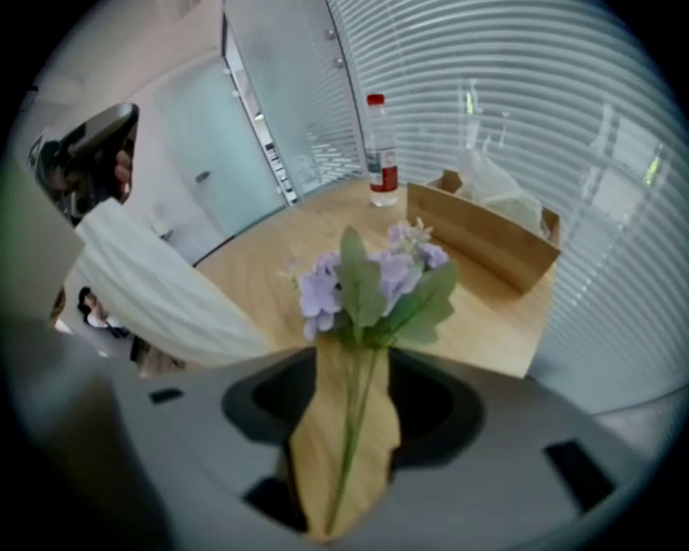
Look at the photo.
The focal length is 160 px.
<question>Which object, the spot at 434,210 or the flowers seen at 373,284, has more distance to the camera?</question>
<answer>the spot at 434,210</answer>
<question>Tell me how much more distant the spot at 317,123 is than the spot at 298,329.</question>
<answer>13.2 in</answer>
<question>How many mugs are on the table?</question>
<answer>None</answer>
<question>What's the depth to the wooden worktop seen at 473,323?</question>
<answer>5.6 in</answer>
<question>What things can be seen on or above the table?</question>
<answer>There are purple flowers with green leaves, a clear bottle with a red cap, a brown box with white tissue, and a white ribbed object on the left.</answer>
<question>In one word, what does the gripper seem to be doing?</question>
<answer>Grasping</answer>
